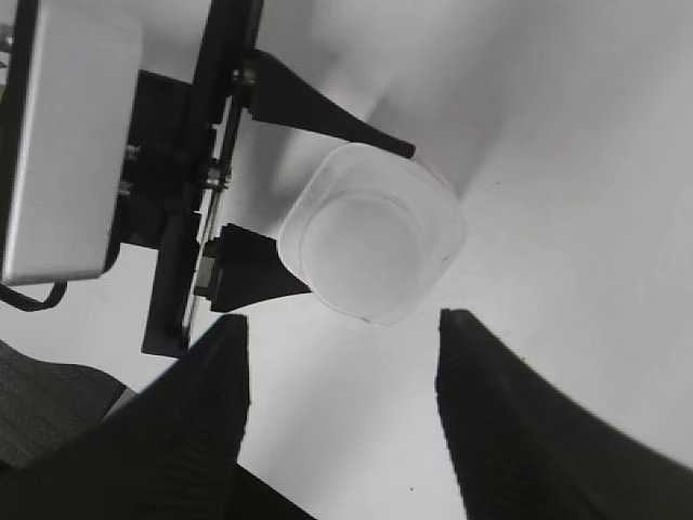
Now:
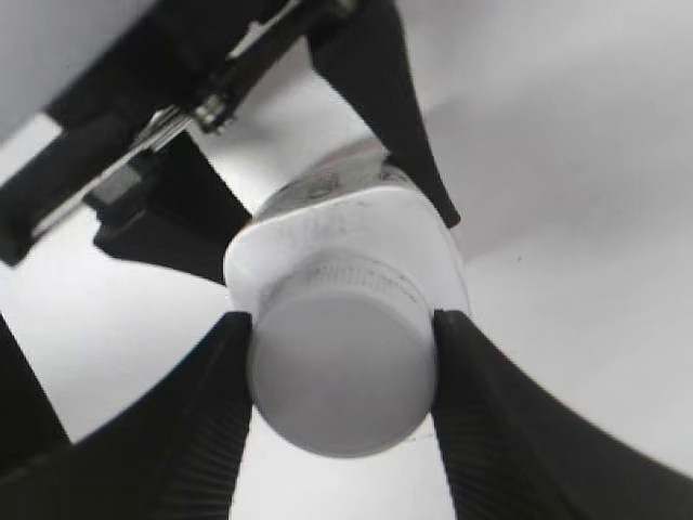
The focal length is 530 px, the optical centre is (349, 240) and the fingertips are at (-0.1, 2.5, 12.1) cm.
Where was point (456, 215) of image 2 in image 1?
[409, 145]
